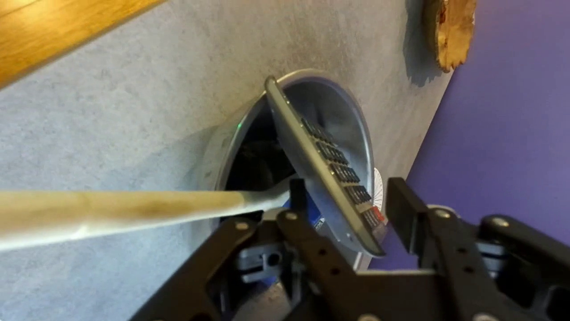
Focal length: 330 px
The real-world distance between the point at <78, 187> and the point at <213, 283> is approximately 12.6 cm.
Between the point at <213, 283> and the point at <78, 187>, the nearer to the camera turns out to be the point at <213, 283>.
The point at <149, 85> has a depth from the camera of 20.3 cm.
Of the point at <196, 44> and the point at <530, 242>, the one sitting further away is the point at <196, 44>.
Between the point at <293, 271> and the point at <490, 17>, the one that comes first in depth is the point at <293, 271>.
